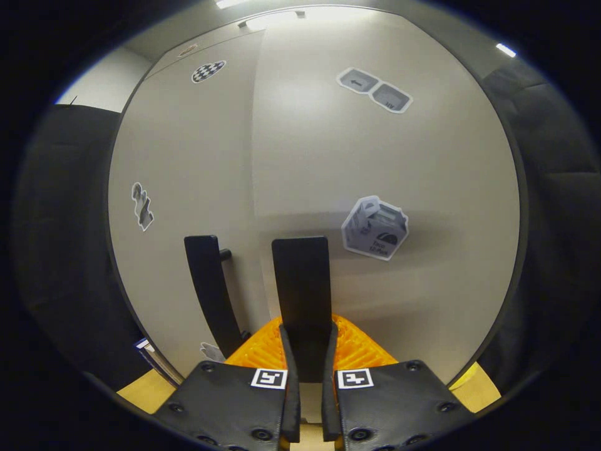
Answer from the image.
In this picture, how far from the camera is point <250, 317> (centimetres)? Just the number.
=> 16.8
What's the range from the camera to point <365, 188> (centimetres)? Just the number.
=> 13.3
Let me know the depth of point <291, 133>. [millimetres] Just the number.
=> 136
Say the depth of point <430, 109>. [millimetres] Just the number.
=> 114
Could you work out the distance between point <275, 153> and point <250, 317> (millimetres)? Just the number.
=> 163
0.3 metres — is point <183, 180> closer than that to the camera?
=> Yes.
